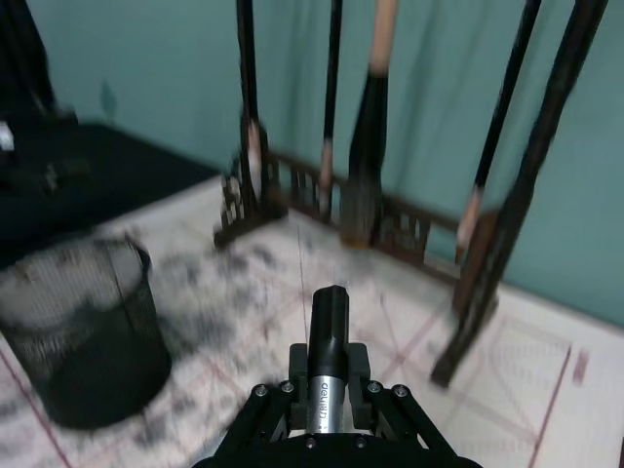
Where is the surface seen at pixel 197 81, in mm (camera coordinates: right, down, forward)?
(-165, -225, 563)

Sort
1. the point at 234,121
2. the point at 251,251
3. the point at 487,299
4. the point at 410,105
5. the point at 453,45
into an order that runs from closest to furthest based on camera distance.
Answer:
the point at 487,299, the point at 453,45, the point at 410,105, the point at 251,251, the point at 234,121

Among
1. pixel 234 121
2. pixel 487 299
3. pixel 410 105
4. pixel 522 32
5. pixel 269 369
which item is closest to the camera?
pixel 522 32

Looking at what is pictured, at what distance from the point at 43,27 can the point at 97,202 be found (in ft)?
1.824

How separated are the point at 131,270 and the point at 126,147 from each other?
1.574ft

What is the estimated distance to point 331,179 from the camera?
32.0 centimetres

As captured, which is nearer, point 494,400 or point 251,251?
point 494,400

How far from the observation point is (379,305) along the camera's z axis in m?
0.343

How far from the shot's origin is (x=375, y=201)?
288 mm

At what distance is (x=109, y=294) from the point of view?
0.816ft

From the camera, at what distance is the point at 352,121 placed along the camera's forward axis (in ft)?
1.401

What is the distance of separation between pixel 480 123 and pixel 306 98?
7.88 inches

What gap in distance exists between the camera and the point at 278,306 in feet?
1.114

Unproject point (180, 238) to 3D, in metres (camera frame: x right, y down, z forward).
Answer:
(-0.144, 0.005, 0.429)

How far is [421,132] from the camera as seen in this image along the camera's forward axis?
38.0 cm

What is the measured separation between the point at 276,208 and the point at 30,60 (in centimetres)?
76.4

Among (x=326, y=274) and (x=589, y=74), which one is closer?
(x=589, y=74)

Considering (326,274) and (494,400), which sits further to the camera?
(326,274)

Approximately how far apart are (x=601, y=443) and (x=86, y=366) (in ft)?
1.034

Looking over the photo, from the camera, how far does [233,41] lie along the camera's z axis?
1.604ft

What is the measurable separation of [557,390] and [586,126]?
20.1 centimetres

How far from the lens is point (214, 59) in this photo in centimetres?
52.3

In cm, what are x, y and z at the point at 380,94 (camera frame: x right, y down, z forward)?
(4.6, -9.1, 25.0)
